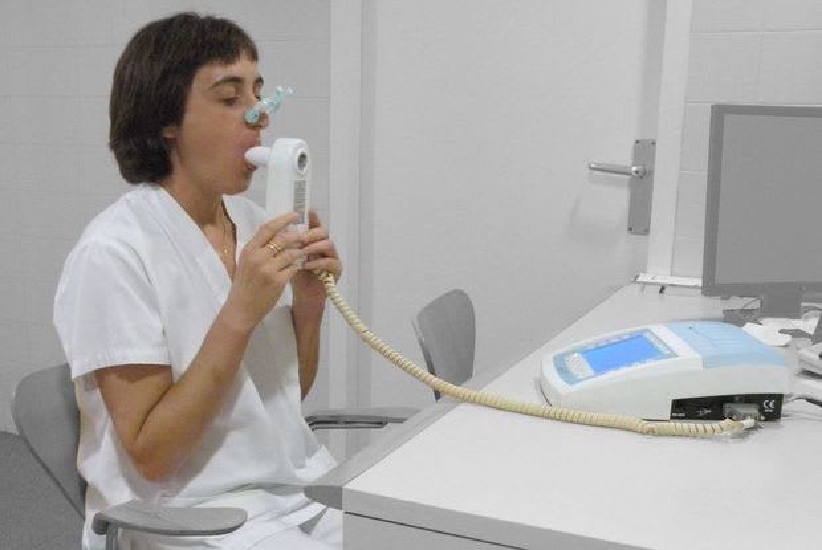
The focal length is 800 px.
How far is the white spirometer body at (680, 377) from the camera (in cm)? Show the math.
Edge pixels: (540, 369), (790, 372)
Actual span: about 32.9 cm
Span in the image = sqrt((790 - 540)^2 + (372 - 369)^2) = 250 px
Depth = focal length * actual span / span in the image = 800 * 32.9 / 250 = 105.3 cm
